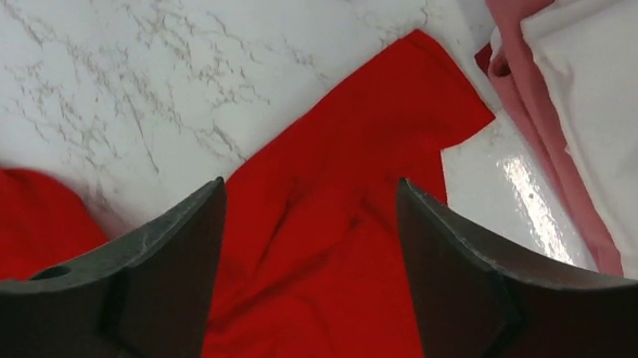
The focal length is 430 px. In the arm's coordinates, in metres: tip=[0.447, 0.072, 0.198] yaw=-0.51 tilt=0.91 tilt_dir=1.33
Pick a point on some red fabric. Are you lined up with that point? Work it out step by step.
Red fabric: pixel (313, 309)
Where the gripper would land, going straight down: (387, 160)
Error right in the picture ≈ -0.059 m
Error up in the picture ≈ -0.116 m
Picture right, in the arm's axes = (cos(yaw), sin(yaw)) = (cos(-0.51), sin(-0.51)) = (0.873, -0.488)
Picture up, in the arm's axes = (-sin(yaw), cos(yaw)) = (0.488, 0.873)
Move = error right × picture right + error up × picture up = -0.059 × (0.873, -0.488) + (-0.116) × (0.488, 0.873) = (-0.108, -0.072) m
New position = tip + move = (0.447, 0.072) + (-0.108, -0.072) = (0.339, 0.000) m
Distance to move = √((-0.108)² + (-0.072)²) = 0.130 m
Lined up (within 0.02 m)? 0.130 ≥ 0.02, so no
